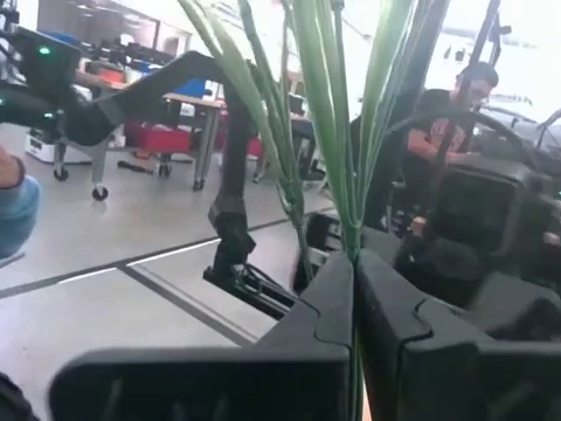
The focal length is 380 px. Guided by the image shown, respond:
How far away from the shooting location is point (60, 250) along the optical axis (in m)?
2.353

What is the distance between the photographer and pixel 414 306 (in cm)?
7.0

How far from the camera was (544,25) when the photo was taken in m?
3.176

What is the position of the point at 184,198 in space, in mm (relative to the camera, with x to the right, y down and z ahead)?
(-913, -118, 3748)

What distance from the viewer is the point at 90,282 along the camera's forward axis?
2.117 meters

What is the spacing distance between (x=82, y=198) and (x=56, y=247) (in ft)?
3.001

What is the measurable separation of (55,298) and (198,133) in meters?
2.515

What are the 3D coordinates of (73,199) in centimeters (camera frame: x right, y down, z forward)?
(-162.3, -8.8, 314.2)

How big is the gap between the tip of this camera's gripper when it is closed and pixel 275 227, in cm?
342.7

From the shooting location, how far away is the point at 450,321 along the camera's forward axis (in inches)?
2.56

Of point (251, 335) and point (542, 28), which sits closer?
point (251, 335)

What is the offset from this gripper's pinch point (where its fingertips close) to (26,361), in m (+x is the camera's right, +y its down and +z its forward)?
(-0.983, 0.559, 1.428)

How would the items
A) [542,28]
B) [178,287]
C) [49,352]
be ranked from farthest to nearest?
[542,28], [178,287], [49,352]

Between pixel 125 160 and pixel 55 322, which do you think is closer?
pixel 55 322

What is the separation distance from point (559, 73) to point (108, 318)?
3999 mm

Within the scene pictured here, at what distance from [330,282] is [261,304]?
62.3cm

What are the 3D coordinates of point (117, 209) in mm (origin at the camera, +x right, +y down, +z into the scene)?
(-1281, -5, 3136)

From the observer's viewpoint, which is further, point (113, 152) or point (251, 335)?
point (113, 152)

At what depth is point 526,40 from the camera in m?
3.264

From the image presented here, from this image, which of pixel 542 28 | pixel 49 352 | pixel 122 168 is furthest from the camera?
pixel 122 168

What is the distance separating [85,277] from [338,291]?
2.345 m

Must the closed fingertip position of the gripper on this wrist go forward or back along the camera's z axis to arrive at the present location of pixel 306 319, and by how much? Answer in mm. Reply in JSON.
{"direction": "back", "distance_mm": 41}

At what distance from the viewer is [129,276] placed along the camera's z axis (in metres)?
2.242

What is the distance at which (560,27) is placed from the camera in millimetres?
3121

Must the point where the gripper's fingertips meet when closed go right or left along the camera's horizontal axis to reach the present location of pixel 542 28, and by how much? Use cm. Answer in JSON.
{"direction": "right", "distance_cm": 234.1}

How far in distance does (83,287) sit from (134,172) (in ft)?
7.608

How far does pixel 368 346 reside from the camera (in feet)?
0.273
